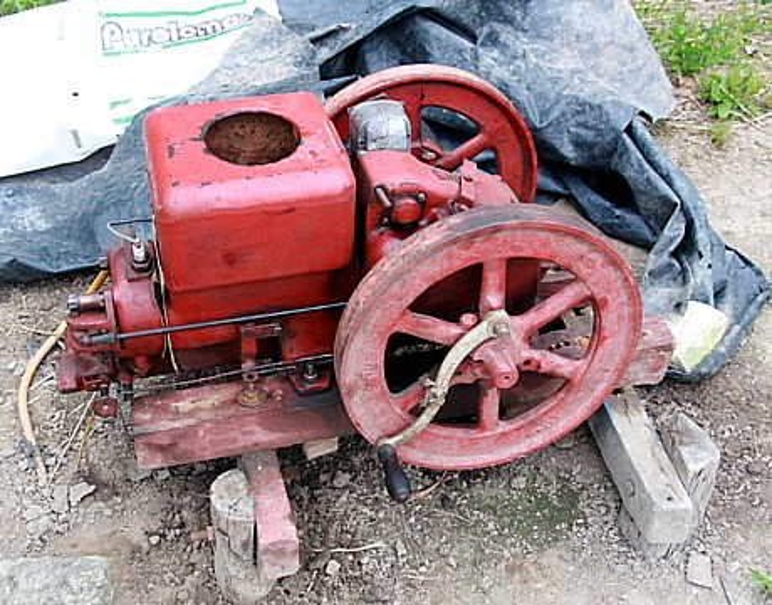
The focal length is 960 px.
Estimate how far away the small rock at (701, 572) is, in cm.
229.1
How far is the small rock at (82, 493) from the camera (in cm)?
241.0
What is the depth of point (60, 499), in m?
2.40
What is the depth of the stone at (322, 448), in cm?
232.2
